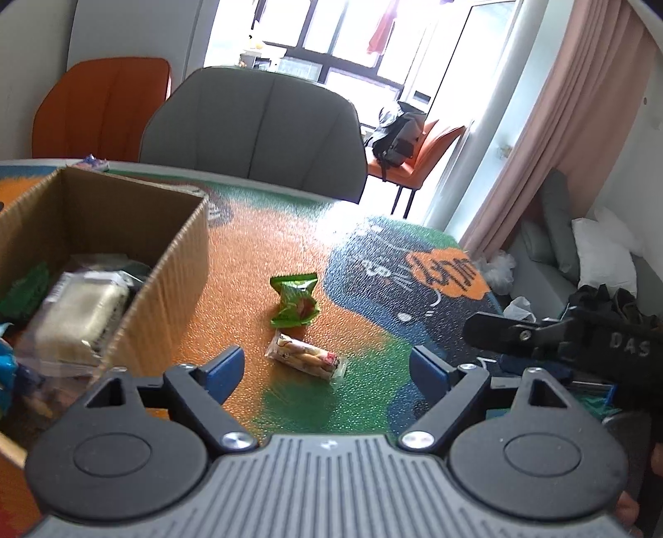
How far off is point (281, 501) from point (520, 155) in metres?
1.895

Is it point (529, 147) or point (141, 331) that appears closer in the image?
point (141, 331)

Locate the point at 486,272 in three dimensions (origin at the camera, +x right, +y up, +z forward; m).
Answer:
(0.979, 0.039, 1.750)

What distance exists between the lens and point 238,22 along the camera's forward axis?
2.571ft

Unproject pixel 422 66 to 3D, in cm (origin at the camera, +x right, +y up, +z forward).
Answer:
(91.8, 207.3, 239.5)

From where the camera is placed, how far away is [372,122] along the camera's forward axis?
9.595 ft

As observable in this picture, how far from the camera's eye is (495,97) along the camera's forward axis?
1.335 metres

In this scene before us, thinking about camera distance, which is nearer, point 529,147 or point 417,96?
point 529,147

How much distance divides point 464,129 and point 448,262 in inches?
60.67

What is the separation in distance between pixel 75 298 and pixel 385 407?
237mm

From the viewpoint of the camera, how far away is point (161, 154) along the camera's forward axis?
50.9 centimetres

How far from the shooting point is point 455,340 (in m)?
0.325

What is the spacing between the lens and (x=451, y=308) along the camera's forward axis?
1.211ft

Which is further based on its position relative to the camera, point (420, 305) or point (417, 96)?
point (417, 96)

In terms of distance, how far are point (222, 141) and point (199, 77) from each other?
15.8cm

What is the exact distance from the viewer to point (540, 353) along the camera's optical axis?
0.113 m

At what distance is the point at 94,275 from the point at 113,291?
0.020 meters

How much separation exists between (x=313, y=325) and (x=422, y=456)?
231mm

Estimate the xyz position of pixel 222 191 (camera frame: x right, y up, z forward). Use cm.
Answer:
(-15.4, 12.6, 41.7)

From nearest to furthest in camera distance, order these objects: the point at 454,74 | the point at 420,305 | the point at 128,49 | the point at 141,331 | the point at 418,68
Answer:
the point at 141,331
the point at 420,305
the point at 128,49
the point at 454,74
the point at 418,68

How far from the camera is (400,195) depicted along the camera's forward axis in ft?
7.003

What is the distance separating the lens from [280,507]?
1.61 inches

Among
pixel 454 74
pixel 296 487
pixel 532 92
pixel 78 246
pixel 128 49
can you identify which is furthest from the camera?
pixel 454 74
